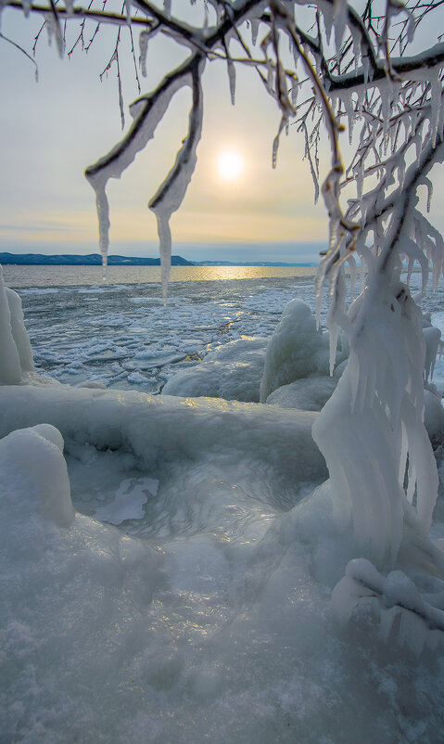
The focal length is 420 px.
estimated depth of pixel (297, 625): 113.4 cm.
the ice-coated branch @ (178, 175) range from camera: 93.1 cm.
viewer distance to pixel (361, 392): 115.5 cm.
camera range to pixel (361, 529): 121.4 cm.
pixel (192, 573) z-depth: 136.1 cm.
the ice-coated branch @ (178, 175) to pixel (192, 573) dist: 117.1 cm.
